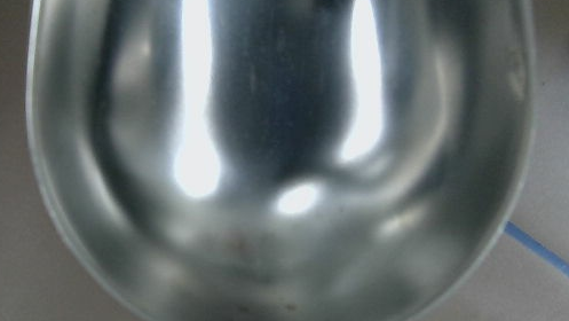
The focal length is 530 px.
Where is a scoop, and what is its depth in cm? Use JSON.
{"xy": [279, 126], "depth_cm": 14.5}
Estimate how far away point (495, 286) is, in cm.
52.2
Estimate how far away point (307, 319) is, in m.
0.109
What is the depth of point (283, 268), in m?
0.117
